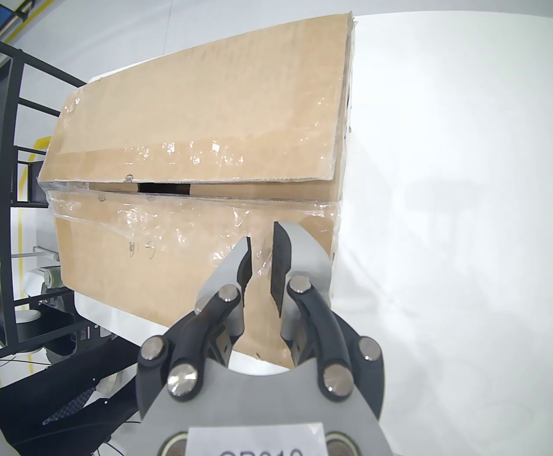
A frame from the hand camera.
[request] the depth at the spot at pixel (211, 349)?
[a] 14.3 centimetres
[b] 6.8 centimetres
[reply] [b]
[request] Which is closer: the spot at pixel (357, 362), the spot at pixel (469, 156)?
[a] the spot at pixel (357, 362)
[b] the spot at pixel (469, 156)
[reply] [a]
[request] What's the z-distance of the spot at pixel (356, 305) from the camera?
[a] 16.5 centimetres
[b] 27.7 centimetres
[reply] [b]
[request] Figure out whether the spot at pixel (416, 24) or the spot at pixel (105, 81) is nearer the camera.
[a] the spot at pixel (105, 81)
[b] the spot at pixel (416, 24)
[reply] [a]
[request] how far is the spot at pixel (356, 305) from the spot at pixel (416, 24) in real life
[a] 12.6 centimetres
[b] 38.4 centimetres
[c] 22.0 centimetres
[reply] [b]
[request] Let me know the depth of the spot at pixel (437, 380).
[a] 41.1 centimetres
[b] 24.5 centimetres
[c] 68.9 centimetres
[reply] [b]
